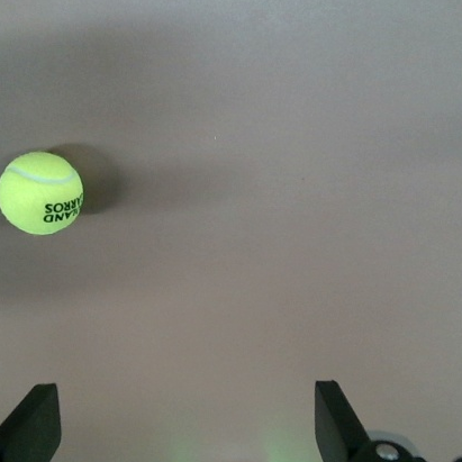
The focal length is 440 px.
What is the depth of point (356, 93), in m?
0.378
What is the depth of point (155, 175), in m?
0.401
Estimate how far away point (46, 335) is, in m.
0.479
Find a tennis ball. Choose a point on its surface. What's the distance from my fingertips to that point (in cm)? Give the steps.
Where the fingertips would meet: pixel (187, 389), depth ≈ 16.4 cm
Tennis ball: pixel (39, 190), depth ≈ 34.2 cm
Ahead = object depth - fingertip depth = 34.2 - 16.4 = 17.8 cm
Right of the fingertips ≈ -12.8 cm
Down from the fingertips ≈ -9.2 cm
Straight-line distance = sqrt(ahead^2 + right^2 + down^2) = sqrt(17.8^2 + (-12.8)^2 + (-9.2)^2) = 23.8 cm
